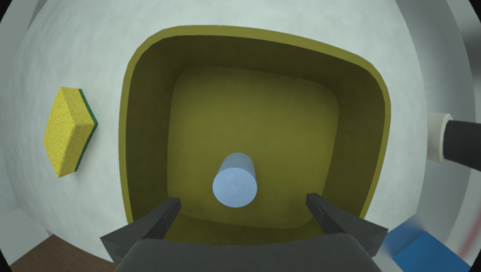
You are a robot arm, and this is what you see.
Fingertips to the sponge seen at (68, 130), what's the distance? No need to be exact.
201 mm.

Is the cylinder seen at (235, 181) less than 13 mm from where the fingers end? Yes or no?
no

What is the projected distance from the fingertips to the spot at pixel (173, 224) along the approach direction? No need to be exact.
10 mm forward.

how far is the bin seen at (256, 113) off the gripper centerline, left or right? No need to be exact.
Best guess: 11 mm right.

